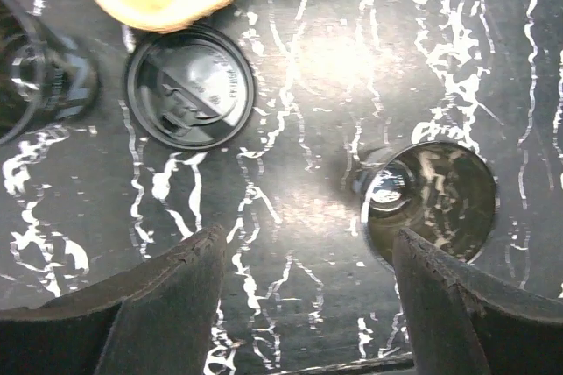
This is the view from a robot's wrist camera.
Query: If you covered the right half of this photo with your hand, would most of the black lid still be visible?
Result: yes
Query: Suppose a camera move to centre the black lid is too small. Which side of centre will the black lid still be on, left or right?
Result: left
